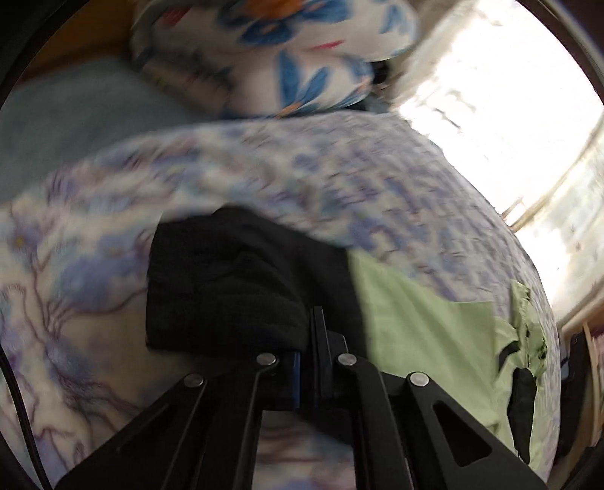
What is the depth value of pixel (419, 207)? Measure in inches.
15.1
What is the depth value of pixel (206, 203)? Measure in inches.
7.1
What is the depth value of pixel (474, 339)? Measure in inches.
9.0
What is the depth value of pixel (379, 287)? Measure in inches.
8.2
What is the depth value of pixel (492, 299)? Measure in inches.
13.8
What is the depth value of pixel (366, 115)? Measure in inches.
23.3
